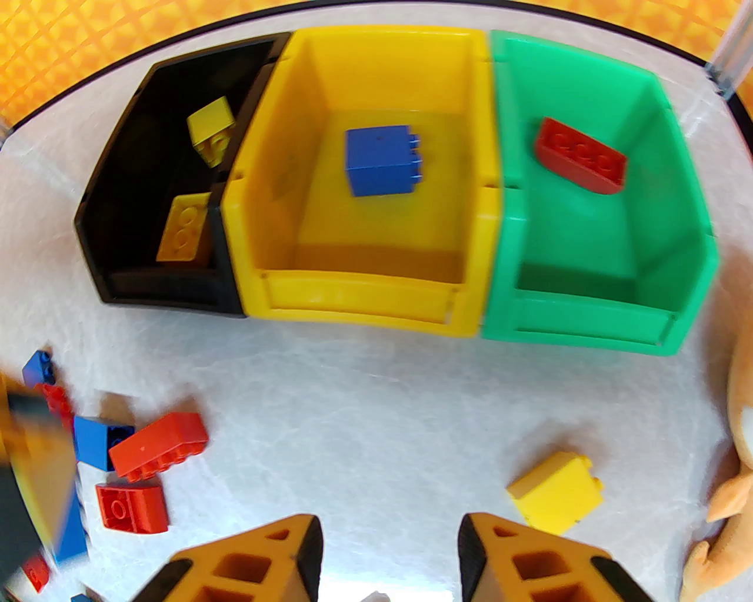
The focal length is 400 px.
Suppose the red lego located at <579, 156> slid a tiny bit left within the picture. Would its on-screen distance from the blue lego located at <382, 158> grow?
no
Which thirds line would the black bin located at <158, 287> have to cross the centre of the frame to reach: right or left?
right
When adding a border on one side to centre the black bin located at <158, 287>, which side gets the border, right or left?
left
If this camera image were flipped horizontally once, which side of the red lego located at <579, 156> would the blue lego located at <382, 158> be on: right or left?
right
